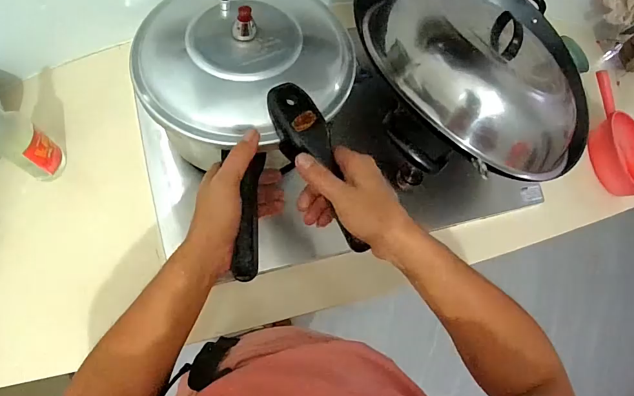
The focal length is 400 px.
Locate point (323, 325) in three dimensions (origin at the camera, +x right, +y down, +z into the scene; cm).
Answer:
(2.9, 47.8, 144.1)

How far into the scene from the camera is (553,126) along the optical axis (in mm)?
535

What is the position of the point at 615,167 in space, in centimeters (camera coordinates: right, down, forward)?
(72.7, -11.7, 76.5)

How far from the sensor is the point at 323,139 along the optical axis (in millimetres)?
422

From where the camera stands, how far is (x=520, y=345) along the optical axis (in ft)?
1.110

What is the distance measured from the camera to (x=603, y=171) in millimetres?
792

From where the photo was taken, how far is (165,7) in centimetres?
45.0

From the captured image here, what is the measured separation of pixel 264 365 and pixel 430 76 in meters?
0.435

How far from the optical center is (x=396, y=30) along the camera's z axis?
0.549 metres

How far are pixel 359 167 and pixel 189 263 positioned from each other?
19.1 centimetres

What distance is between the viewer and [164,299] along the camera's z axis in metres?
0.345

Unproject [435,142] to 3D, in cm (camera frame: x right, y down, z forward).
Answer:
(16.0, -7.9, 52.2)

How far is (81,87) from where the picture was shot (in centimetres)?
64.6

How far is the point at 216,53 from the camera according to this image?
42.3 cm
